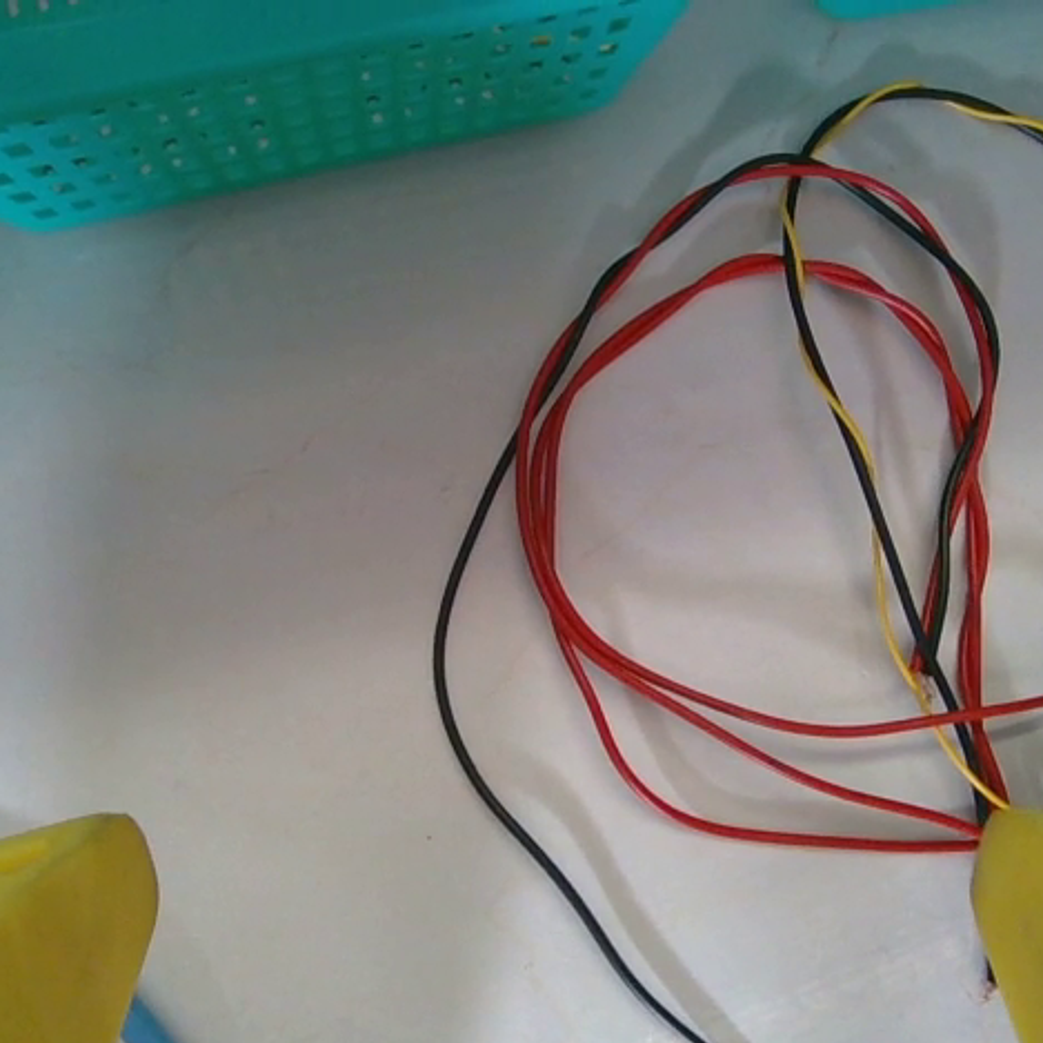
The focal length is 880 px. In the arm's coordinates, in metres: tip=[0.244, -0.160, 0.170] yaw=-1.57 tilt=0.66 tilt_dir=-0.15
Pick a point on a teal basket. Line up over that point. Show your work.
Teal basket: pixel (281, 101)
Spot straight below the gripper: (501, 772)
Gap right in the picture: about -0.055 m
Gap up in the picture: about 0.160 m
Picture right, in the arm's axes = (cos(yaw), sin(yaw)) = (cos(-1.57), sin(-1.57)) = (0.001, -1.000)
Picture up, in the arm's axes = (-sin(yaw), cos(yaw)) = (1.000, 0.001)
Move = gap right * picture right + gap up * picture up = -0.055 * (0.001, -1.000) + 0.160 * (1.000, 0.001) = (0.160, 0.055) m
Goal = tip + move = (0.244, -0.160) + (0.160, 0.055) = (0.404, -0.105) m
Distance to move = sqrt(0.160^2 + 0.055^2) = 0.169 m
Already lined up (within 0.02 m)? 0.169 >= 0.02, so no
